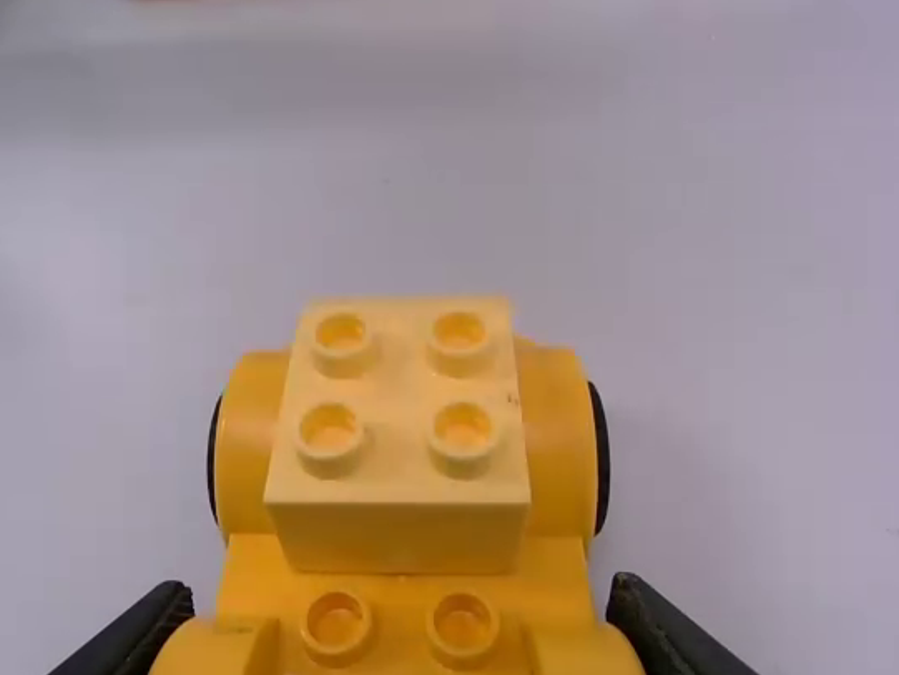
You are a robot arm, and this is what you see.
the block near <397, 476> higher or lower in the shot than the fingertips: higher
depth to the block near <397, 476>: 75 mm
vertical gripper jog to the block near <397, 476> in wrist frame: up by 30 mm
